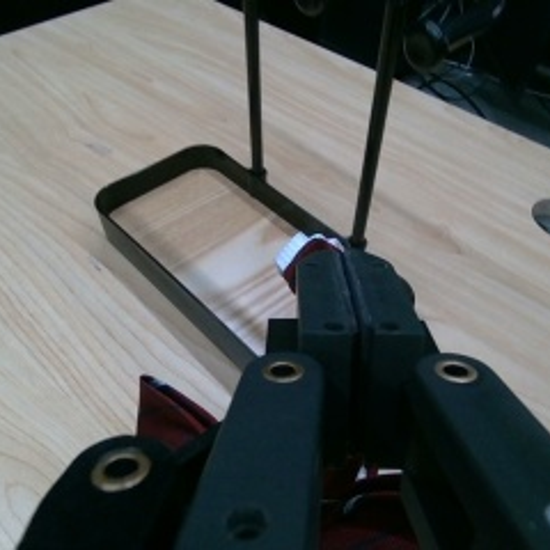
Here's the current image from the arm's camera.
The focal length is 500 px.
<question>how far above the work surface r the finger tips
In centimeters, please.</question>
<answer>15.8 cm</answer>
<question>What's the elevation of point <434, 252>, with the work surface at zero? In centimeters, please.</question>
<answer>0.0 cm</answer>
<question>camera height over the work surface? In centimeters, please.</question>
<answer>24.7 cm</answer>
